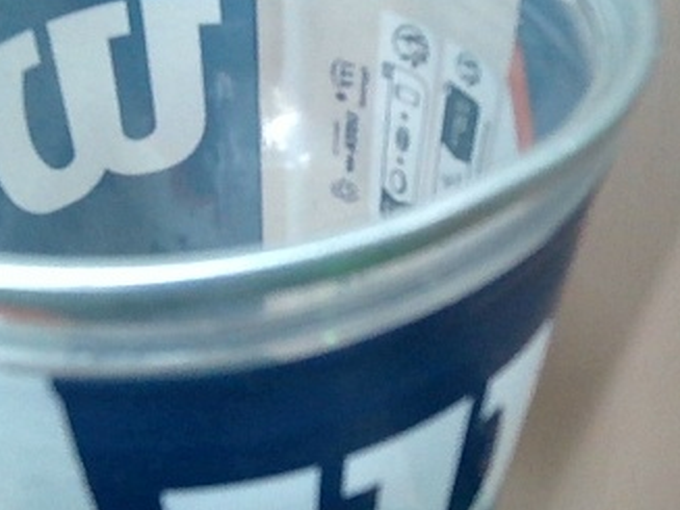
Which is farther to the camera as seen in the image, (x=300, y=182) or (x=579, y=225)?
(x=300, y=182)

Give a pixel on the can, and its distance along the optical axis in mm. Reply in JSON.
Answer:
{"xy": [252, 381], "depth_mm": 58}

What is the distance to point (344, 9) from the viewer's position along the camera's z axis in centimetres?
12.5

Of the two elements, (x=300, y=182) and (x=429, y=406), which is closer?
(x=429, y=406)

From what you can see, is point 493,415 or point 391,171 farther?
point 391,171

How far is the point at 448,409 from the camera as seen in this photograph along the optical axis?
7.2cm

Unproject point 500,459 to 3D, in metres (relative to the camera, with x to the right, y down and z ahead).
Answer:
(0.017, 0.022, 0.091)

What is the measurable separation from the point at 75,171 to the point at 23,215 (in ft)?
0.039

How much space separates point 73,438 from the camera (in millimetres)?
60

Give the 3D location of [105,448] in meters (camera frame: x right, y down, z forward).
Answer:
(-0.018, 0.014, 0.061)

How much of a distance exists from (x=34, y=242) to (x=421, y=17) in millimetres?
76

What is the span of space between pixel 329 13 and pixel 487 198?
0.073 metres

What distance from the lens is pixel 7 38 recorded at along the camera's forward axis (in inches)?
4.67

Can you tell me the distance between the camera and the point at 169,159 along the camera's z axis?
0.487 feet

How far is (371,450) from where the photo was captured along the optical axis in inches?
2.71

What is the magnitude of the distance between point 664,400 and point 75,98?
226mm

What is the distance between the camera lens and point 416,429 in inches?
2.79

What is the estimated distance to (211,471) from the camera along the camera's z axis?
63mm
